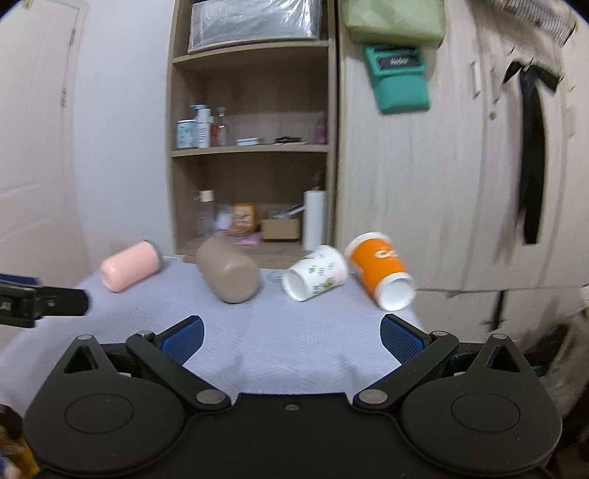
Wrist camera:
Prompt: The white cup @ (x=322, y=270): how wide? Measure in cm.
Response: approximately 6 cm

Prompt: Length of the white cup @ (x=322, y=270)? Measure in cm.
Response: approximately 10 cm

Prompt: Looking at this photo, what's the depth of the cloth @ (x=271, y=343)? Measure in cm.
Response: approximately 31 cm

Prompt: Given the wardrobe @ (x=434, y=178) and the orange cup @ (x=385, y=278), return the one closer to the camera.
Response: the orange cup

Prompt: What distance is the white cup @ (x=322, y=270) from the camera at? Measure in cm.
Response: approximately 39 cm

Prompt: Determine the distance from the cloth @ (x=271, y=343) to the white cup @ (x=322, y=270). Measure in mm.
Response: approximately 136 mm

